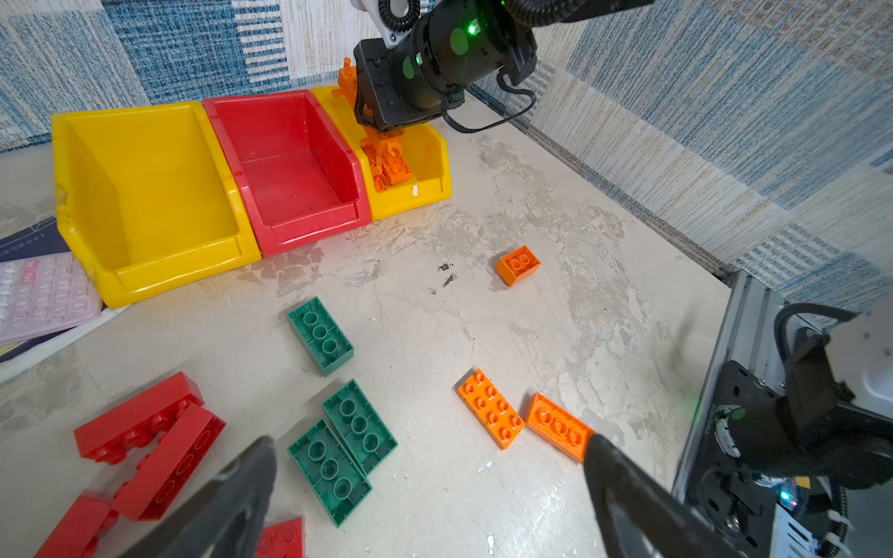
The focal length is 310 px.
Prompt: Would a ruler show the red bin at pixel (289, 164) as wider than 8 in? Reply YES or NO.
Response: NO

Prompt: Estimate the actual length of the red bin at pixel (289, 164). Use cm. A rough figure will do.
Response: End to end, the red bin at pixel (289, 164) spans about 18 cm.

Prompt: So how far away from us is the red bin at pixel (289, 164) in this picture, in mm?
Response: In camera coordinates, the red bin at pixel (289, 164) has a depth of 425 mm.

